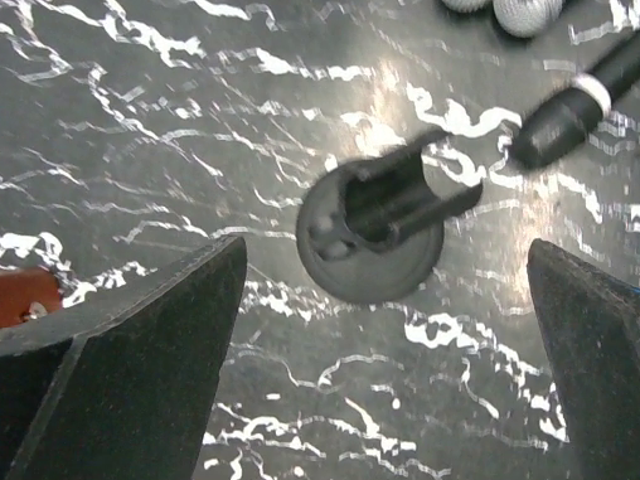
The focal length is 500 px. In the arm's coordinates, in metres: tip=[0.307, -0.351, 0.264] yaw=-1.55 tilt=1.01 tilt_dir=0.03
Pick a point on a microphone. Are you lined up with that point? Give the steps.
Microphone: at (562, 122)
Going straight down, the gripper lands at: (390, 254)
Error right in the image ≈ 0.124 m
Error up in the image ≈ 0.096 m
Image right, in the arm's axes = (cos(yaw), sin(yaw)) = (cos(-1.55), sin(-1.55)) = (0.021, -1.000)
Image up, in the arm's axes = (-sin(yaw), cos(yaw)) = (1.000, 0.021)
Move = error right · image right + error up · image up = 0.124 · (0.021, -1.000) + 0.096 · (1.000, 0.021) = (0.099, -0.122) m
Target = tip + move = (0.307, -0.351) + (0.099, -0.122) = (0.406, -0.473) m
Distance to move = √(0.099² + (-0.122)²) = 0.157 m
Lined up (within 0.02 m)? 0.157 ≥ 0.02, so no
